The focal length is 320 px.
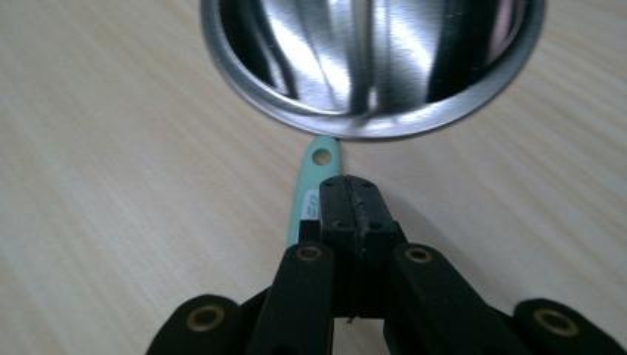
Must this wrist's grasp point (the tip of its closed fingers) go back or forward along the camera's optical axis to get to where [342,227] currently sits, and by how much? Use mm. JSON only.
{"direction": "back", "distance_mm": 37}

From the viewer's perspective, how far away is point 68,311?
115mm

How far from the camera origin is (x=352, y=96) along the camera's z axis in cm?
12.5

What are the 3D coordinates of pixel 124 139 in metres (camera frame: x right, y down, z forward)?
(-0.078, -0.016, 0.133)

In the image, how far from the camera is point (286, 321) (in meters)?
0.051

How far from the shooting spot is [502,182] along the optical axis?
11.4 cm

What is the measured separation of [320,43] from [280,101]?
1.13 inches

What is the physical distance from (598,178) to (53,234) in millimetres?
201

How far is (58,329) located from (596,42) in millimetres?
227

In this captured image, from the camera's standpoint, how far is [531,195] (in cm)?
11.1

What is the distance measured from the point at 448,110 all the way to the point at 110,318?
14.5 centimetres

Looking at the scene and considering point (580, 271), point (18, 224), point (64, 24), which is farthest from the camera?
point (64, 24)

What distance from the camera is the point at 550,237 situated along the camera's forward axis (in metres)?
0.107

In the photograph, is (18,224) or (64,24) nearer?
(18,224)

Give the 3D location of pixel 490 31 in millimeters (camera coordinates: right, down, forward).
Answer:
(69, -56, 124)

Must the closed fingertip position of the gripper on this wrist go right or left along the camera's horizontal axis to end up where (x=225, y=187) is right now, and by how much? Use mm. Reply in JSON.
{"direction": "left", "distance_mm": 42}

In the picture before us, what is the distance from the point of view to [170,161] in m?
0.128

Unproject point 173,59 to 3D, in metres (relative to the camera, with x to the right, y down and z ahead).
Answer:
(-0.061, -0.052, 0.140)

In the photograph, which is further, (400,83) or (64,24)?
(64,24)

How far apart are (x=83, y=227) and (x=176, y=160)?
1.72 inches

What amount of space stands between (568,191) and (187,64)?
0.511 ft

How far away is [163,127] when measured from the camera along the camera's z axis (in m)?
0.132

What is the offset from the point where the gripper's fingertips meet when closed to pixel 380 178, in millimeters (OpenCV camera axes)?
(16, -6, 6)

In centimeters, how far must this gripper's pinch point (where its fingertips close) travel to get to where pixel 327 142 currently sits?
2.2

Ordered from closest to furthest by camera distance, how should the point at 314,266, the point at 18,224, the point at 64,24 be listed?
the point at 314,266 < the point at 18,224 < the point at 64,24

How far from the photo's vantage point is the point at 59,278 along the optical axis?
0.119 meters
